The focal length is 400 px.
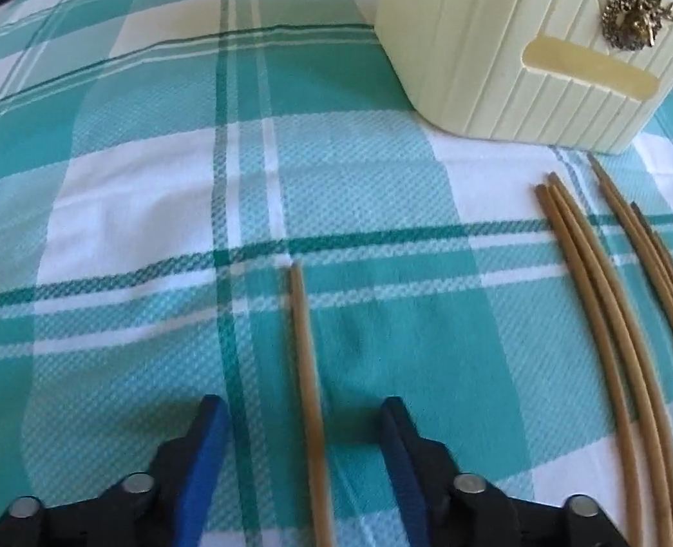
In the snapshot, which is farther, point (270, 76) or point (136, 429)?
point (270, 76)

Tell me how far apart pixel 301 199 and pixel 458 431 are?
10.3 cm

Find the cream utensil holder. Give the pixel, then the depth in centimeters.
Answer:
(529,29), 12.3 centimeters

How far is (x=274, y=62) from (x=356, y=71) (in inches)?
1.78

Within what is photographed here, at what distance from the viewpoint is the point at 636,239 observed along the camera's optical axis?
0.535 feet

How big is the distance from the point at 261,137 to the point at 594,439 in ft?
0.613

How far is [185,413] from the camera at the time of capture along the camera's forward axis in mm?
112

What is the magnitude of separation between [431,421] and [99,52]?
0.943 feet

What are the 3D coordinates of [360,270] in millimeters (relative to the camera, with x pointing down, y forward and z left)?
(-1, 142, -8)

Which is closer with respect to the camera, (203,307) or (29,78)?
(203,307)

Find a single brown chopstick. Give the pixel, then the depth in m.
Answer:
(314, 396), 0.119 m

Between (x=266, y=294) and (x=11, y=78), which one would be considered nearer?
(x=266, y=294)

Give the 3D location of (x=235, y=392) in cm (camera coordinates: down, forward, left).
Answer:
(3.7, 11.8, 3.1)

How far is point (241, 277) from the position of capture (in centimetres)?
13.6

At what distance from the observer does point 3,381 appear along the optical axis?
107 mm

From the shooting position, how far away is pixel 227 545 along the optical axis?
95mm

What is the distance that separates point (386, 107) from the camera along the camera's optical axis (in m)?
0.186

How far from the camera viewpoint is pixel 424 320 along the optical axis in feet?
0.446

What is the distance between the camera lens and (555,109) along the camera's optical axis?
0.164 meters
